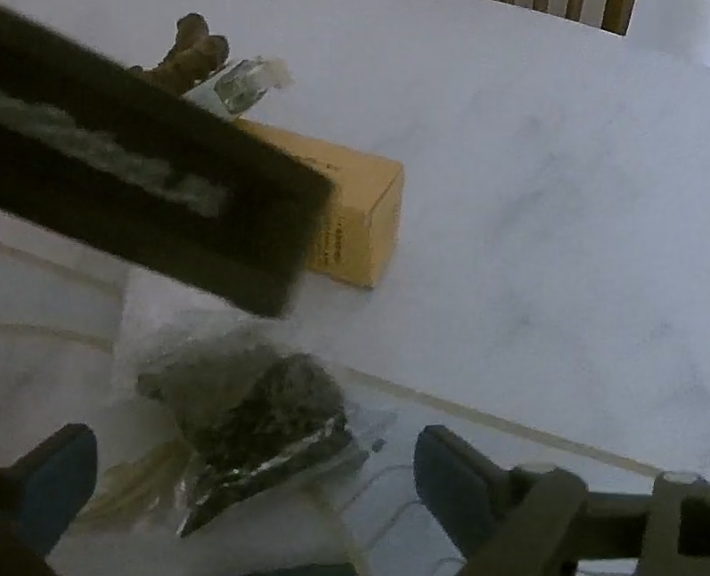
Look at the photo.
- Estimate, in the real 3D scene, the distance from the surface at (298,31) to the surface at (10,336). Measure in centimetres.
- 23.4 cm
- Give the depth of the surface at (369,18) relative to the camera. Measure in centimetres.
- 35.9 cm
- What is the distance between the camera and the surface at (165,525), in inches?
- 6.1 in
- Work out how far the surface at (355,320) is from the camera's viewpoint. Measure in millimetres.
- 206 mm
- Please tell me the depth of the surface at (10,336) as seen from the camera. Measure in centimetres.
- 19.4 cm
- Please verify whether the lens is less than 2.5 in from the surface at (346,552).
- no
